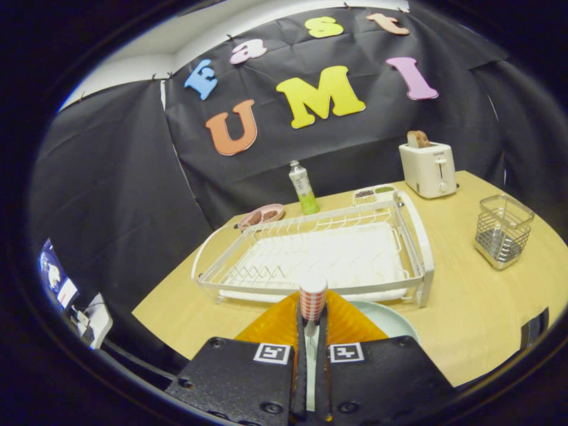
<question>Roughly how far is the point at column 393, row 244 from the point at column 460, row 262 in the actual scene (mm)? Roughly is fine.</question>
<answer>146 millimetres</answer>
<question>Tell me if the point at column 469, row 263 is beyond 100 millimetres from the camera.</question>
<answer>yes</answer>
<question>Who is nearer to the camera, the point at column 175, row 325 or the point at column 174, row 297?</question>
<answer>the point at column 175, row 325</answer>
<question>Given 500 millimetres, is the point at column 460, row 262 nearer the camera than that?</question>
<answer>yes</answer>
